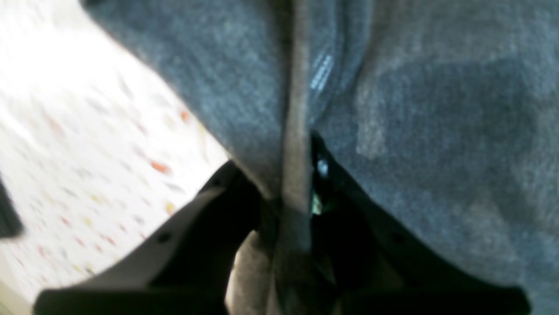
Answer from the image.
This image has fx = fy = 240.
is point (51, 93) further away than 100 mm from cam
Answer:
Yep
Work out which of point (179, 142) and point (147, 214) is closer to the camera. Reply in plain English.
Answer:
Comparing how far point (179, 142) and point (147, 214) are from the camera, the nearer is point (179, 142).
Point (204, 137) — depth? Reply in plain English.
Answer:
The photo places point (204, 137) at a depth of 164 mm.
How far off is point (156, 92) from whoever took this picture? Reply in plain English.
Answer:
The camera sees point (156, 92) at a depth of 164 mm.
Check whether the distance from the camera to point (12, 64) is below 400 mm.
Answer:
Yep
